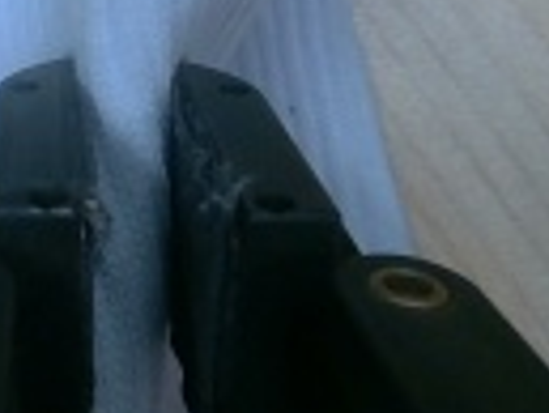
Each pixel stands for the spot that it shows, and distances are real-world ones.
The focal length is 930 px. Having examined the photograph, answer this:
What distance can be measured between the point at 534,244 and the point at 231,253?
84 millimetres

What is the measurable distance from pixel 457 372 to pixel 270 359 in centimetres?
1.8

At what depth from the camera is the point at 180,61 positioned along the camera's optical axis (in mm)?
95

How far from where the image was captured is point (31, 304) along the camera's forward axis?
0.07 m

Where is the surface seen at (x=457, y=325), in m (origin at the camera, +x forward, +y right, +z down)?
(0.072, 0.012, 0.008)

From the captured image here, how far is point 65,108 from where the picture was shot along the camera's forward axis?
87 mm

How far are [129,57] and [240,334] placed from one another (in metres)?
0.03

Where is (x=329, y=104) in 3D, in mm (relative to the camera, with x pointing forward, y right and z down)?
(142, 8, -15)

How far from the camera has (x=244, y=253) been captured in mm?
76

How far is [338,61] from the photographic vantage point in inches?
5.72

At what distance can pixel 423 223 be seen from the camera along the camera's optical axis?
0.488ft

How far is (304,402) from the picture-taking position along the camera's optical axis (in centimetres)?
8.0

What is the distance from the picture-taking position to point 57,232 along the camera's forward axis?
2.92 inches

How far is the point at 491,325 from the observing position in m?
0.07

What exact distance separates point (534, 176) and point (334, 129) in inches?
1.25

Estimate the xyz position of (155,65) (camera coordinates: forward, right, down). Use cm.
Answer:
(9.2, -1.2, -1.4)

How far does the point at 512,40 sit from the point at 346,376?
0.319ft

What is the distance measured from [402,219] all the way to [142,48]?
0.07m
